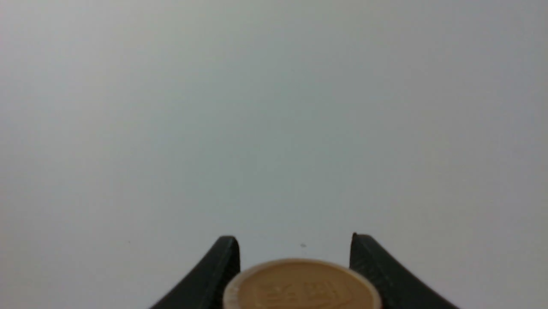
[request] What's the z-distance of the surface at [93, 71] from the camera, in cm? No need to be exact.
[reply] 50 cm
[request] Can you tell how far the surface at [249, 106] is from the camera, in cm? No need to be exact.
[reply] 46 cm
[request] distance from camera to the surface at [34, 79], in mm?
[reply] 521 mm
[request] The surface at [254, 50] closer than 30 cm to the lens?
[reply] no
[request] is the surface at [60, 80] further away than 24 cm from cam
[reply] yes
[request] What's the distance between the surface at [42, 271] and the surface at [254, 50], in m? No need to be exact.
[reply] 0.46 m
